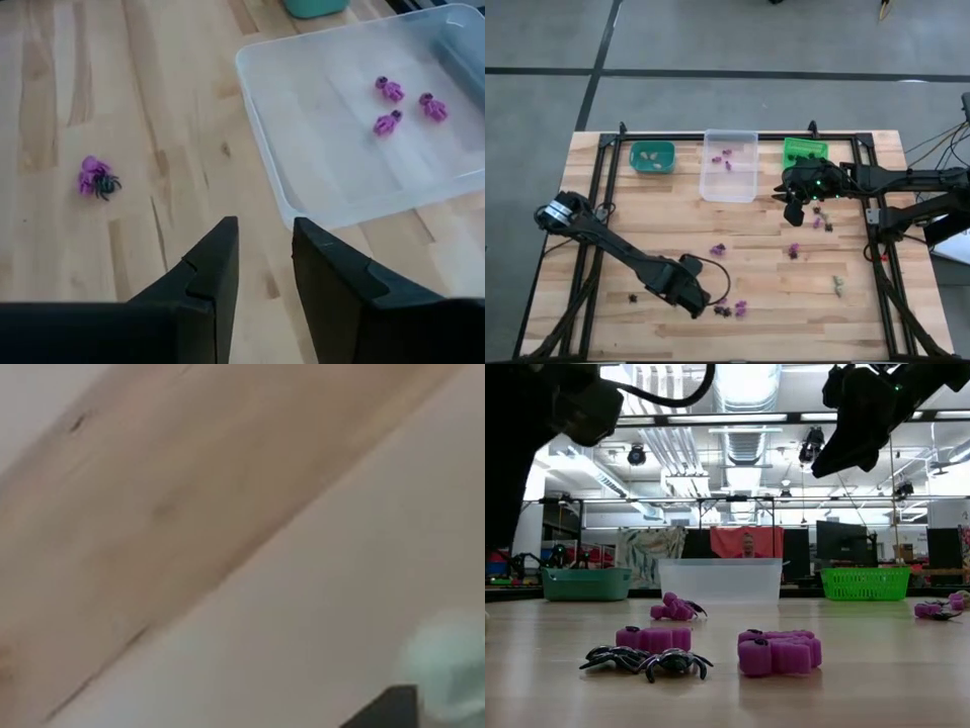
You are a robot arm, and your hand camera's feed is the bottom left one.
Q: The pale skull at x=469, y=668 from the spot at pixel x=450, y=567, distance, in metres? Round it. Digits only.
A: 0.02
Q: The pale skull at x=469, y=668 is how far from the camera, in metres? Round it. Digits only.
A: 0.14
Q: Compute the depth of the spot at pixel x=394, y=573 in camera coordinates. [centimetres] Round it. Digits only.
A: 15
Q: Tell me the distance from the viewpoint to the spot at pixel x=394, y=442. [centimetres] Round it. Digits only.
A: 15
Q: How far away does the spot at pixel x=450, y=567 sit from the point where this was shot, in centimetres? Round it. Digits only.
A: 15
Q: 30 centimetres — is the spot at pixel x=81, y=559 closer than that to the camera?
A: Yes.
